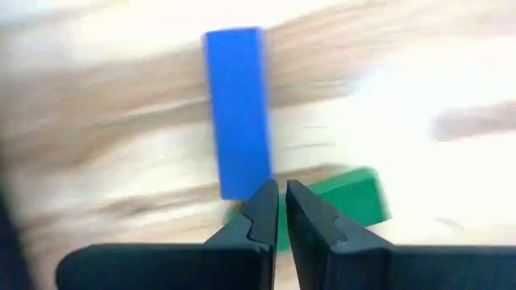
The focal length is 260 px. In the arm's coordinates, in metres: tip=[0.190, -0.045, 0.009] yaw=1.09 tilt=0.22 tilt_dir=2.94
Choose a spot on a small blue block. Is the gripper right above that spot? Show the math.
Small blue block: at (234, 45)
Spot straight below the gripper: (282, 176)
Gap right in the image ≈ -0.022 m
Gap up in the image ≈ 0.062 m
Image right, in the arm's axes = (cos(yaw), sin(yaw)) = (cos(1.09), sin(1.09)) = (0.462, 0.887)
Image up, in the arm's axes = (-sin(yaw), cos(yaw)) = (-0.887, 0.462)
Move = gap right × image right + gap up × image up = -0.022 × (0.462, 0.887) + 0.062 × (-0.887, 0.462) = (-0.065, 0.009) m
New position = tip + move = (0.190, -0.045) + (-0.065, 0.009) = (0.125, -0.036) m
Distance to move = √((-0.065)² + 0.009²) = 0.066 m
Lined up (within 0.02 m)? 0.066 ≥ 0.02, so no
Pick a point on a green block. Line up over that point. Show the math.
Green block: at (350, 190)
Spot straight below the gripper: (282, 176)
Gap right in the image ≈ 0.032 m
Gap up in the image ≈ -0.005 m
Image right, in the arm's axes = (cos(yaw), sin(yaw)) = (cos(1.09), sin(1.09)) = (0.462, 0.887)
Image up, in the arm's axes = (-sin(yaw), cos(yaw)) = (-0.887, 0.462)
Move = gap right × image right + gap up × image up = 0.032 × (0.462, 0.887) + (-0.005) × (-0.887, 0.462) = (0.019, 0.026) m
New position = tip + move = (0.190, -0.045) + (0.019, 0.026) = (0.209, -0.019) m
Distance to move = √(0.019² + 0.026²) = 0.032 m
Lined up already (within 0.02 m)? 0.032 ≥ 0.02, so no
